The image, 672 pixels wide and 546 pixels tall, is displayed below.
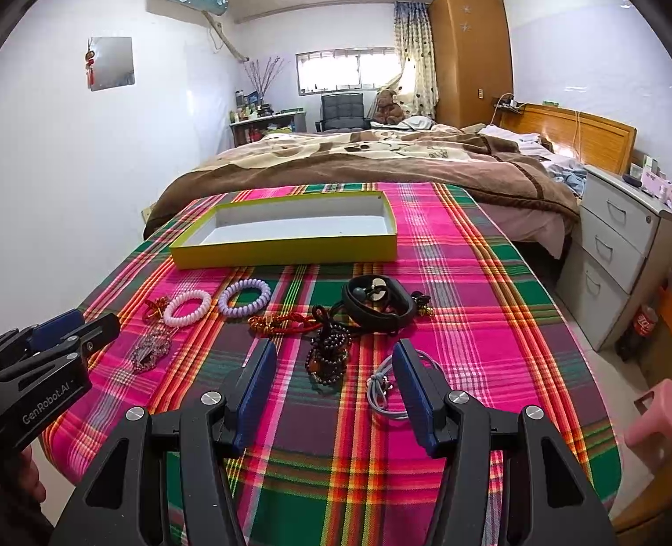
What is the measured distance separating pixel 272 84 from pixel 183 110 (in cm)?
128.5

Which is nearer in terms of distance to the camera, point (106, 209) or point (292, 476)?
point (292, 476)

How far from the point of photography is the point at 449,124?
213.0cm

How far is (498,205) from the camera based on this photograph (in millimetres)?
753

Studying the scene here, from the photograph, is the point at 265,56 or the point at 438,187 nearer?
the point at 438,187

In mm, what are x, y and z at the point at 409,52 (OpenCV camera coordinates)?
(792, -2348, 2091)

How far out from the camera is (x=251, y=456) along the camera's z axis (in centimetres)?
12.8

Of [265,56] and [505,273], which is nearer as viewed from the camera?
[505,273]

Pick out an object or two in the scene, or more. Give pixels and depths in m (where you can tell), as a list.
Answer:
- empty yellow box (286, 251): 0.288 m
- pink stool (659, 413)
- plaid-covered table (466, 290): 0.241 m
- dark bead bracelet (328, 356)
- grey elastic (383, 391): 0.158 m
- black band (377, 303)

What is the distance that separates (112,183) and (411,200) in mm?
1661

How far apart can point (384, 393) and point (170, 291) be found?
10.25 inches

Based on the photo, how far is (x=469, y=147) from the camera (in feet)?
3.798

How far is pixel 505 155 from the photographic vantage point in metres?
1.075

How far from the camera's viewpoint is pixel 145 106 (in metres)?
1.243

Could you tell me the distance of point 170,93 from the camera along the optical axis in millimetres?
1452

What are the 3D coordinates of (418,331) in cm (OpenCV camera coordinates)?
(6.6, 4.7, 20.6)

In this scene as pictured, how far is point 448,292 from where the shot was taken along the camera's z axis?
242 mm

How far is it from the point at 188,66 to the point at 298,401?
2637 millimetres
